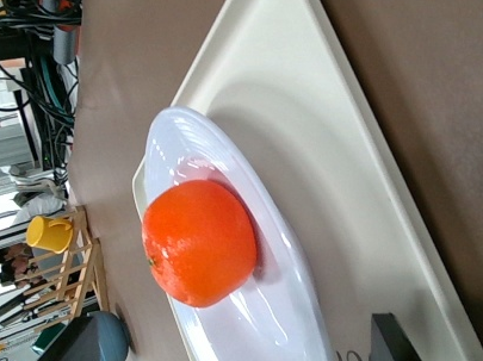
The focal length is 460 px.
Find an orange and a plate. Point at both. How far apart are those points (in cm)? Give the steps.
Orange: at (198, 237), depth ~ 25.1 cm
Plate: at (259, 344), depth ~ 31.0 cm
Gap in the image plane ~ 8.9 cm
Depth gap = 31.0 - 25.1 = 5.9 cm
Distance = sqrt(gap in the image plane**2 + depth gap**2) = sqrt(8.9**2 + 5.9**2) = 10.7 cm
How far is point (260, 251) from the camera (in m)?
0.273
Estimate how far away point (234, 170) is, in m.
0.241
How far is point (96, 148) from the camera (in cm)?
71.8
